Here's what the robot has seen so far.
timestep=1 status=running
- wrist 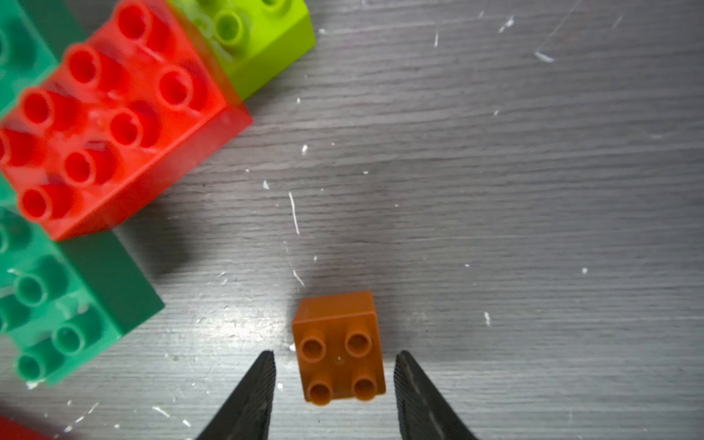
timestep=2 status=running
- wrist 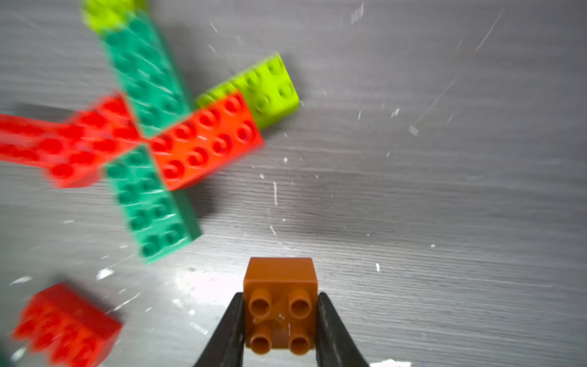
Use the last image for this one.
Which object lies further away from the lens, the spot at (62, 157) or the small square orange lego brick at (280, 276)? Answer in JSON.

{"estimate": "spot at (62, 157)"}

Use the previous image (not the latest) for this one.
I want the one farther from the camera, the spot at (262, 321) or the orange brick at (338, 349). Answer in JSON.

{"estimate": "spot at (262, 321)"}

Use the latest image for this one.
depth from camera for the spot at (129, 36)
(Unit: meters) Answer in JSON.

{"estimate_m": 0.122}

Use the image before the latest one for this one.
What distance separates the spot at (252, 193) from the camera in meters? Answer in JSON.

{"estimate_m": 0.104}

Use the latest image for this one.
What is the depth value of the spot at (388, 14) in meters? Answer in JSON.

{"estimate_m": 0.145}

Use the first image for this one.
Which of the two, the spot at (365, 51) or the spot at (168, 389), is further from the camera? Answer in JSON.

{"estimate": "spot at (168, 389)"}

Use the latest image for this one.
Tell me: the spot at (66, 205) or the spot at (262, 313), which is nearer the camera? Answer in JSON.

{"estimate": "spot at (262, 313)"}

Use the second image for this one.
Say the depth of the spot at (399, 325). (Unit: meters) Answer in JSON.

{"estimate_m": 0.152}

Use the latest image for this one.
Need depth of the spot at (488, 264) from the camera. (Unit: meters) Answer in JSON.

{"estimate_m": 0.146}

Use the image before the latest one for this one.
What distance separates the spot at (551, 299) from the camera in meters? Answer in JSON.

{"estimate_m": 0.102}

